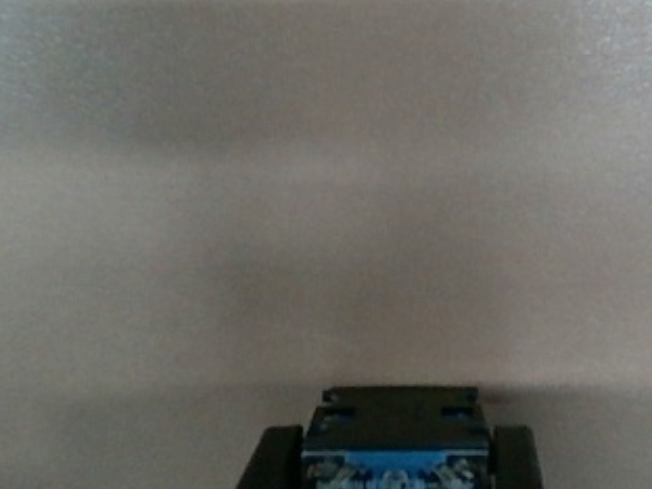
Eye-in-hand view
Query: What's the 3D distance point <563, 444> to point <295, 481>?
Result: 5.4 cm
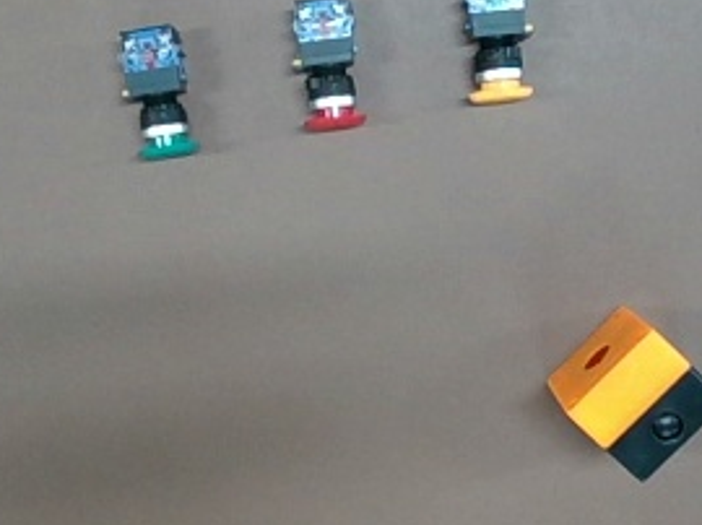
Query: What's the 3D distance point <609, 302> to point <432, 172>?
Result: 14.4 cm
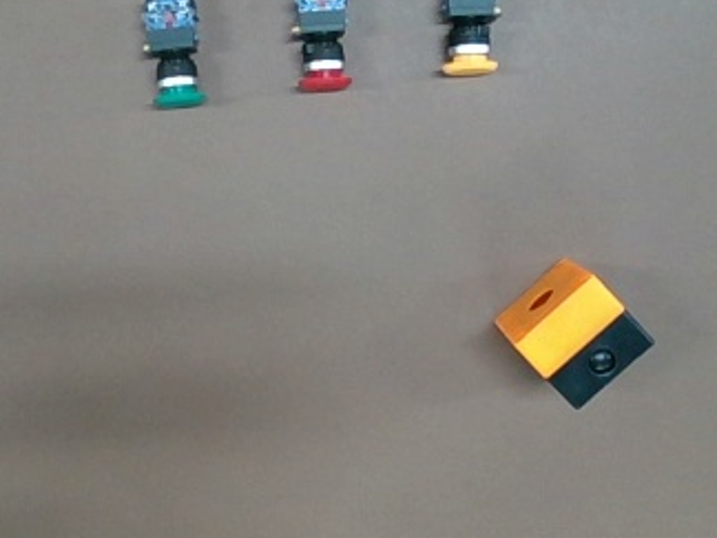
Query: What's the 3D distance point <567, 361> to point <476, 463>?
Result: 13.6 cm
